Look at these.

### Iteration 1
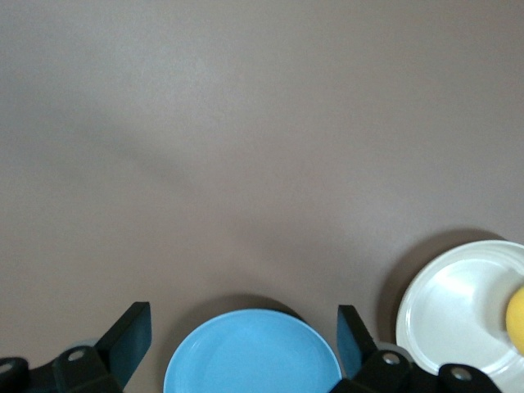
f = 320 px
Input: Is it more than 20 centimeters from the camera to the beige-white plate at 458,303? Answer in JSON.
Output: {"answer": true}

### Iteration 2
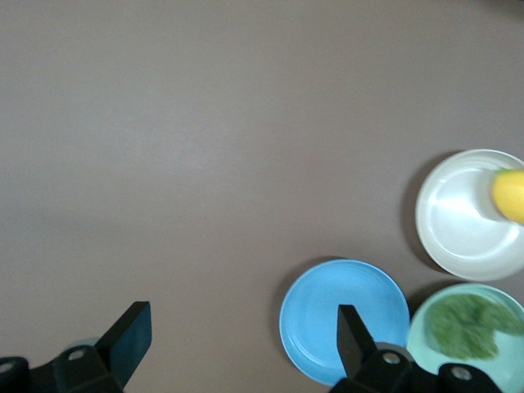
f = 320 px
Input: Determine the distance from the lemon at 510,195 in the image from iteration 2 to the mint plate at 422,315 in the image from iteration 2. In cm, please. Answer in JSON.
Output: {"answer_cm": 21.9}
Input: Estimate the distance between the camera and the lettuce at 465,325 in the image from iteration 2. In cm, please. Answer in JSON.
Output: {"answer_cm": 48.8}
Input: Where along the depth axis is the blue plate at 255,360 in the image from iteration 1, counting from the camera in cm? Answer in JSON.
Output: {"answer_cm": 36.1}
